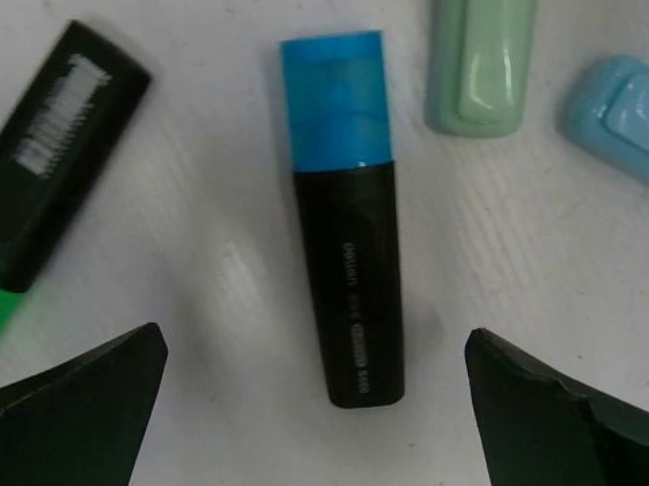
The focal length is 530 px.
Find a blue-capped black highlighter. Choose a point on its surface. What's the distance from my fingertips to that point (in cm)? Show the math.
Where the fingertips would meet: at (313, 339), depth: about 14.9 cm
Blue-capped black highlighter: at (333, 73), depth: about 12.7 cm
Forward = object depth - fingertip depth = 12.7 - 14.9 = -2.2 cm
Right of the fingertips: about 0.6 cm
Down from the fingertips: about -6.7 cm
Distance = sqrt(forward^2 + right^2 + down^2) = sqrt((-2.2)^2 + 0.6^2 + (-6.7)^2) = 7.1 cm
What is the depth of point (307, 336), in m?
0.17
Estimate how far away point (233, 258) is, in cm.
15.9
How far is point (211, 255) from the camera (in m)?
0.16
